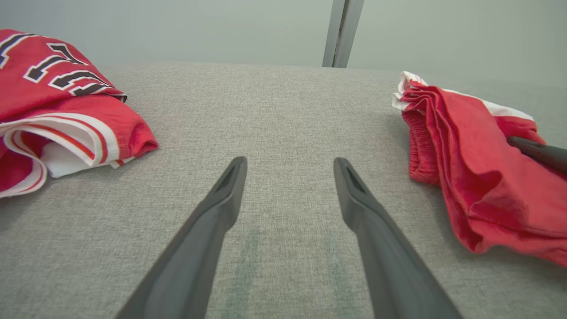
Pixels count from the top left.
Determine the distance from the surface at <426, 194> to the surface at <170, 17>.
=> Taking depth into account, the surface at <426, 194> and the surface at <170, 17> are 25.8 in apart.
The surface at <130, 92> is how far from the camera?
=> Seen from the camera, the surface at <130, 92> lies at a depth of 9.9 in.
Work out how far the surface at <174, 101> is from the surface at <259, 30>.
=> The segment joining the surface at <174, 101> and the surface at <259, 30> has a length of 17.0 in.
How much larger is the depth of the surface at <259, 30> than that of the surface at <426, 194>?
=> The difference in camera distance, the surface at <259, 30> minus the surface at <426, 194>, is 16.0 in.
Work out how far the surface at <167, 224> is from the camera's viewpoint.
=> Measured from the camera, the surface at <167, 224> is 5.4 in away.
